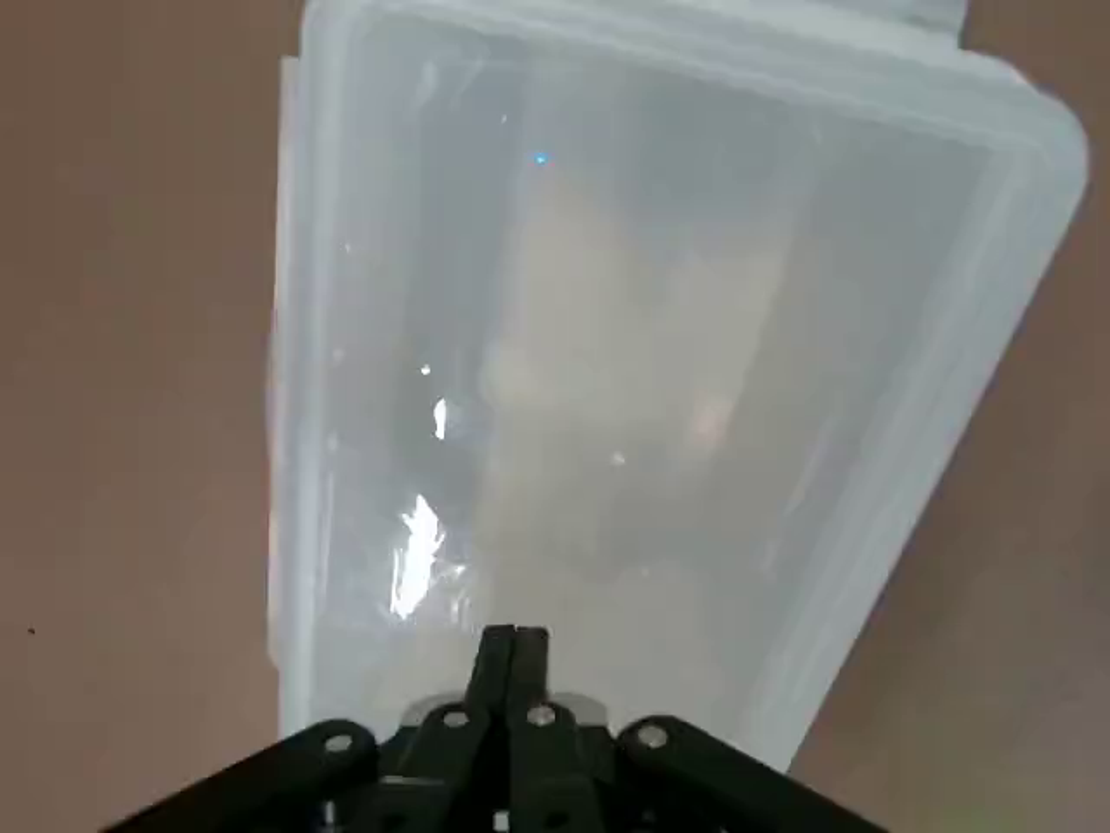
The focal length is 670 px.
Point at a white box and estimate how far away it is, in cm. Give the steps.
Pixel: (642, 400)
Opposite edges: (270, 362), (983, 390)
Size in the image = sqrt((983 - 270)^2 + (390 - 362)^2) = 714 px
Physical size ≈ 29.1 cm
Distance from the camera = focal length * physical size / size in the image = 670 * 29.1 / 714 = 27.3 cm
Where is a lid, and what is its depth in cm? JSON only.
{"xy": [607, 261], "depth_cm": 24.0}
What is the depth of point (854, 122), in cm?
21.9
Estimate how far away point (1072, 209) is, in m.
0.242
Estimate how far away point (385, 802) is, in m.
0.082
